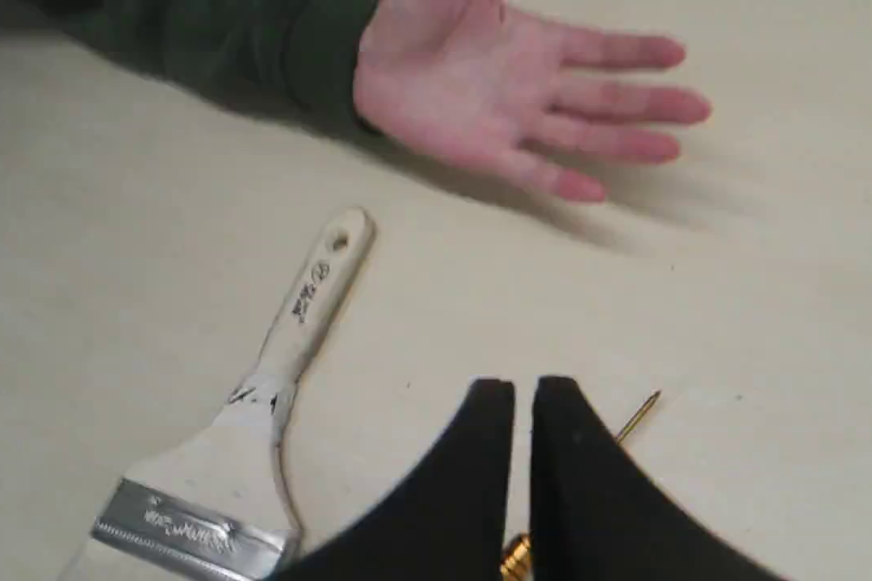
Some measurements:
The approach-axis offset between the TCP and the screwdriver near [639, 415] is 17 cm.
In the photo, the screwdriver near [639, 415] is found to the right of the gripper.
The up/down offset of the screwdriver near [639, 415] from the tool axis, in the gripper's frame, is 10 cm down.
